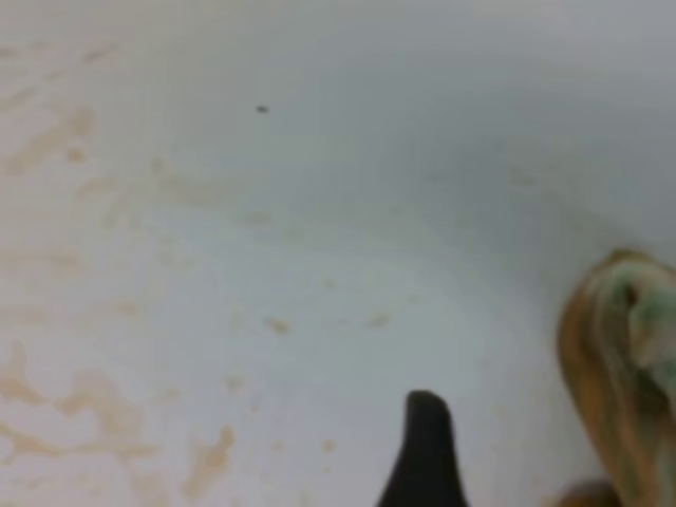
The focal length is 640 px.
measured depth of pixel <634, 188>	0.221 metres
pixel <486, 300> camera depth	0.224 metres
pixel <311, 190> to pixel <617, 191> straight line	0.107 metres
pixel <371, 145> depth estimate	0.238 metres
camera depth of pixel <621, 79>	0.227 metres
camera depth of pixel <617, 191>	0.222 metres
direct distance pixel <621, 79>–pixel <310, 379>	0.152 metres
